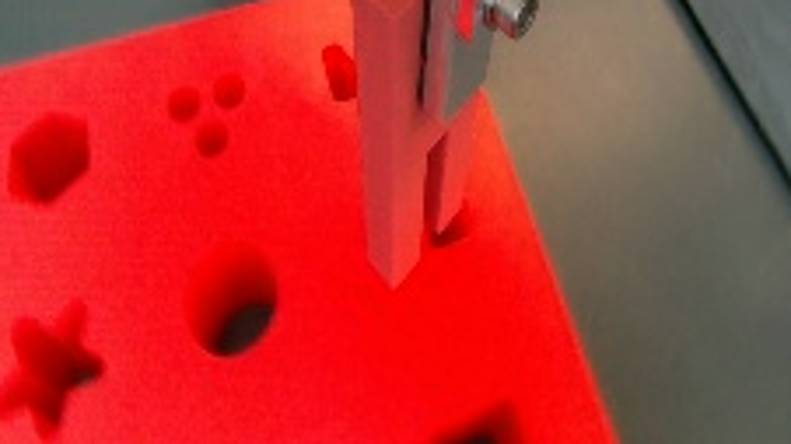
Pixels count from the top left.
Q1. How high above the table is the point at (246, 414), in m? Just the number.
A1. 0.05

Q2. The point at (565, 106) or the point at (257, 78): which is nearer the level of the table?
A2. point at (565, 106)

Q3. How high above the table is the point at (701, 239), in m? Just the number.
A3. 0.00

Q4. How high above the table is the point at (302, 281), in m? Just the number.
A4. 0.05

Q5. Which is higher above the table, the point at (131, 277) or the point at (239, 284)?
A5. point at (131, 277)

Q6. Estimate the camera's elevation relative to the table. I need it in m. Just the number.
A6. 0.25

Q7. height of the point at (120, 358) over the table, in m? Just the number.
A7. 0.05

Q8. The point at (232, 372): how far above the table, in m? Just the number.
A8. 0.05

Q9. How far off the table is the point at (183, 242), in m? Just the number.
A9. 0.05

